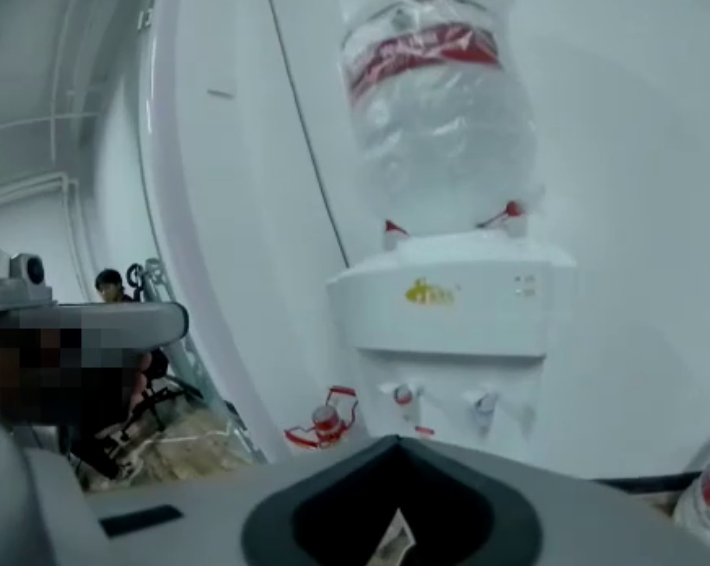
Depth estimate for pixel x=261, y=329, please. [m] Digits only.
0.729
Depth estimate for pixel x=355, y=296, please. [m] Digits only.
0.302
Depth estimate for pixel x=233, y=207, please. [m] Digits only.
0.689
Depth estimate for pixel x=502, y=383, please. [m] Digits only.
0.242
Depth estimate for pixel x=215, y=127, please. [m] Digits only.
0.639
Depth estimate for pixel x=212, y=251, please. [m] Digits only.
0.641
